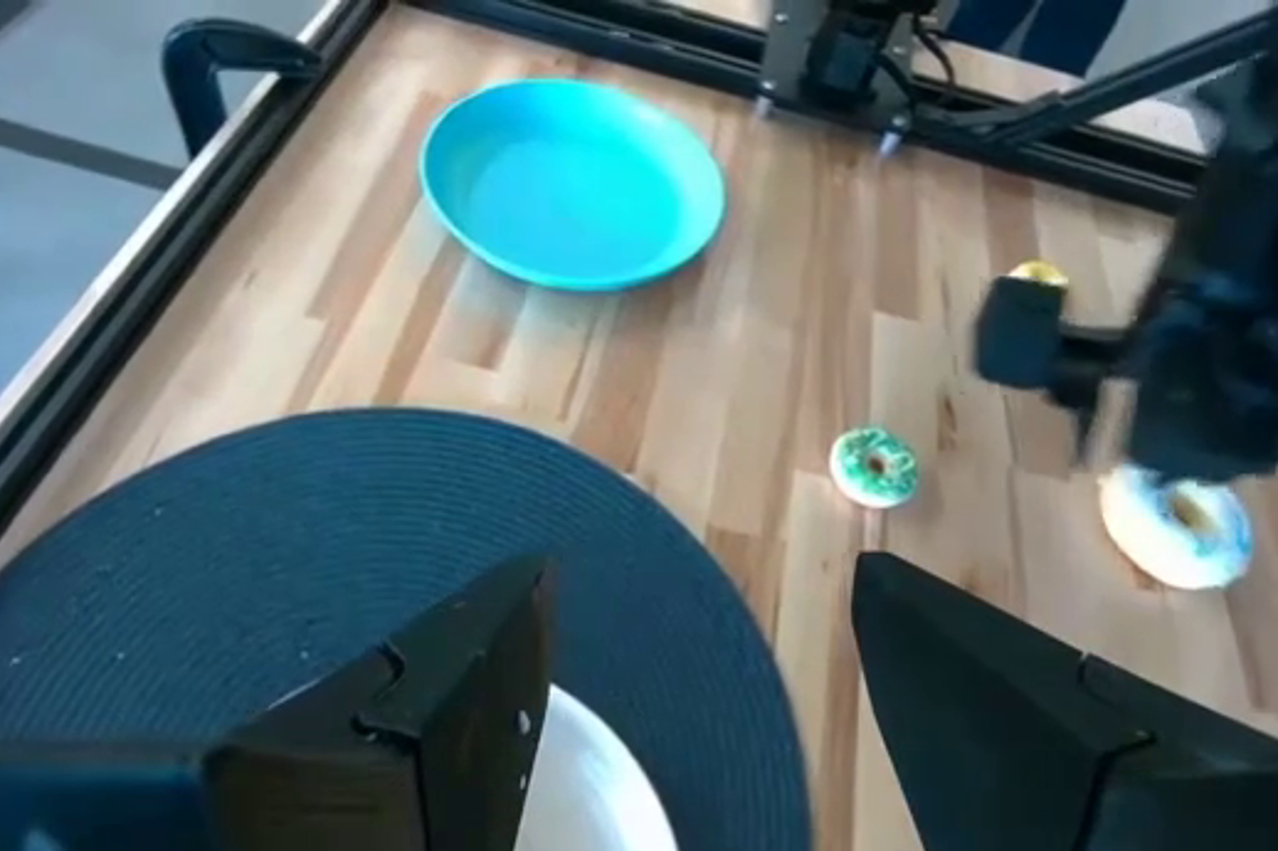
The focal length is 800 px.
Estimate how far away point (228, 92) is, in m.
0.54
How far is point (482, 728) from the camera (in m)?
0.07
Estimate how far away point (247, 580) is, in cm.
37.2
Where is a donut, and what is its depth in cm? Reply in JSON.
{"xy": [872, 457], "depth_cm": 46.4}
